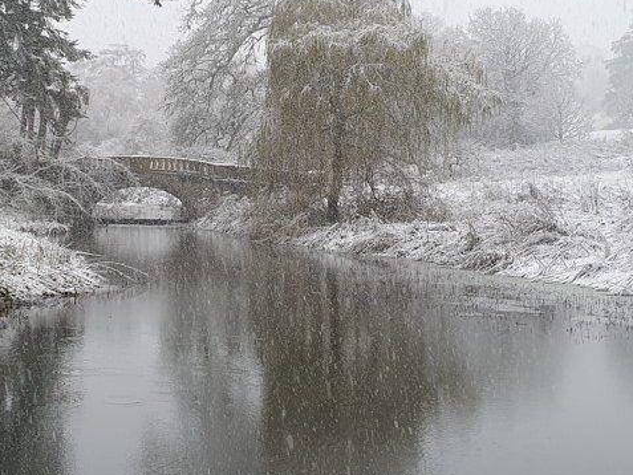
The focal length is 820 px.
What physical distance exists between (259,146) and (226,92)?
31.1ft

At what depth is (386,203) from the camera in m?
23.5

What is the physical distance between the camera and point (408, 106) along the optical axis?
22.3m

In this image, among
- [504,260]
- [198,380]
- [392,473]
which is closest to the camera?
[392,473]

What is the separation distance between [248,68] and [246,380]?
24.5 meters

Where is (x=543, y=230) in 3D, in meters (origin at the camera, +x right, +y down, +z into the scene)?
(4.52, -0.17, 16.98)

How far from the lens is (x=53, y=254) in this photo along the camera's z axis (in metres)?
15.0

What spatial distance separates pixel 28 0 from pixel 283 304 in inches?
726

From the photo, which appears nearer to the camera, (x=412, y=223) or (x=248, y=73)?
(x=412, y=223)

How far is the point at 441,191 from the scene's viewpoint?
2553cm

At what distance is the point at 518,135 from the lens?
4780 cm

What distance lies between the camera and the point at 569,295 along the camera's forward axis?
525 inches

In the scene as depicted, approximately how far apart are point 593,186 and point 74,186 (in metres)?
16.7

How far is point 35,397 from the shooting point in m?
7.36

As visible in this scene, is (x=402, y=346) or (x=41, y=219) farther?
(x=41, y=219)

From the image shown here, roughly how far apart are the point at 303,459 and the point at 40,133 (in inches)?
961

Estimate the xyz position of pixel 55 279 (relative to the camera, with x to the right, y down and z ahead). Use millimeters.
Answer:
(-4442, 714, 13677)

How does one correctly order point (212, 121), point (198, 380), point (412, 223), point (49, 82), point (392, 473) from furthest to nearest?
1. point (212, 121)
2. point (49, 82)
3. point (412, 223)
4. point (198, 380)
5. point (392, 473)

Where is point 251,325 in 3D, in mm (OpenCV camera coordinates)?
(-892, 1190, 11183)

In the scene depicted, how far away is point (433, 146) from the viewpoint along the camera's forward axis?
22737 millimetres

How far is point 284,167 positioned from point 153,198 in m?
30.2

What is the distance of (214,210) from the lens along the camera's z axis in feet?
110

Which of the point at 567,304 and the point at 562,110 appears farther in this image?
the point at 562,110
